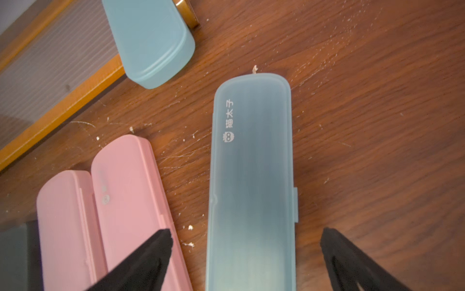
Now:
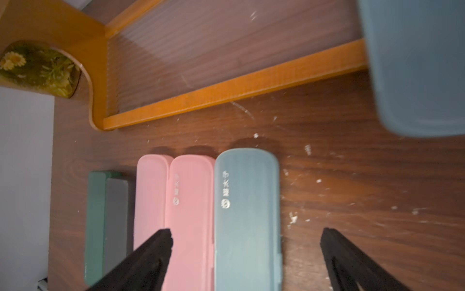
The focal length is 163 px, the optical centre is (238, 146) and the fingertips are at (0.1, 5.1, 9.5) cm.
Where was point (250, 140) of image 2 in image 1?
[94, 144]
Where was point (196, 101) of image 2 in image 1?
[36, 130]
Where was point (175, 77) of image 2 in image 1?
[21, 121]
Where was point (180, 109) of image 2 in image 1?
[24, 143]
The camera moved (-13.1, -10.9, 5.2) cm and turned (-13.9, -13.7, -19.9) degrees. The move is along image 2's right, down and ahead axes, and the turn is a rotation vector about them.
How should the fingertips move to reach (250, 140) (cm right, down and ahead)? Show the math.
Same point in image 1: (94, 144)
Lens distortion: small
Without the rotation = (94, 144) rotated by (13.9, 13.7, 19.9) degrees = (160, 69)
Disparity in x = 160 - 250 = -90 px
Pixels from centre = 160 - 238 = -78 px
Depth = (focal length · move right - pixels from centre · move ahead) / disparity = (163 · (-13.1) - (-78) · 5.2) / (-90) = (-2135.3 - (-405.6)) / (-90) = -1729.7 / (-90) = 19.2 cm
Right of the camera = (x - centre x) · depth / focal length = (250 - 238) · 19.2 / 163 = 1.4 cm
Down from the camera = (y - centre y) · depth / focal length = (140 - 146) · 19.2 / 163 = -0.7 cm
From the fingertips = (right, down, depth) - fingertips = (1.4, -0.7, 19.2) - (0.1, 5.1, 9.5) = (1.3, -5.8, 9.7) cm
Would the fingertips close on that exact spot? no
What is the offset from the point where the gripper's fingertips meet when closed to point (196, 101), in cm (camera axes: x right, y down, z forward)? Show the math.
Same point in image 1: (36, 130)
Lens distortion: small
Without the rotation = (36, 130) rotated by (13.9, 13.7, 19.9) degrees = (120, 42)
Disparity in x = 120 - 196 = -76 px
Pixels from centre = 120 - 238 = -118 px
Depth = (focal length · move right - pixels from centre · move ahead) / disparity = (163 · (-13.1) - (-118) · 5.2) / (-76) = (-2135.3 - (-613.6)) / (-76) = -1521.7 / (-76) = 20.0 cm
Right of the camera ≈ -5.3 cm
Down from the camera ≈ -5.1 cm
From the fingertips = (right, down, depth) - fingertips = (-5.3, -5.1, 20.0) - (0.1, 5.1, 9.5) = (-5.4, -10.2, 10.5) cm
Would the fingertips close on that exact spot? no
